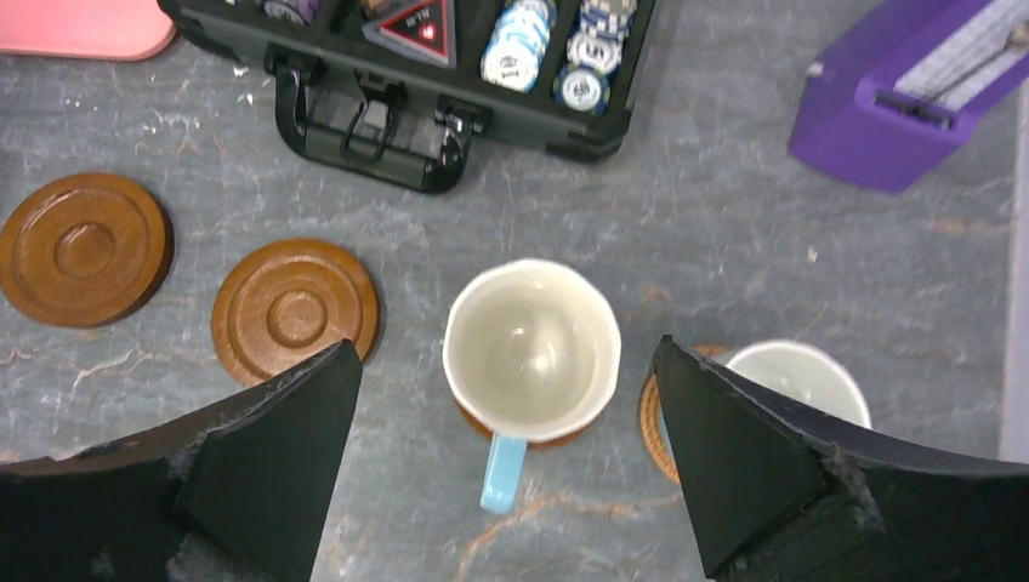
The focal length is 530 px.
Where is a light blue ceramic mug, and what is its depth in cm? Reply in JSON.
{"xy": [530, 344], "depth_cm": 34.5}
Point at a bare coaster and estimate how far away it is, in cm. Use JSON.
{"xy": [294, 313], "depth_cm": 35.3}
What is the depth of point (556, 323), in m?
0.29
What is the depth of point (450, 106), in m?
0.34
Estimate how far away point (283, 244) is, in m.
0.36
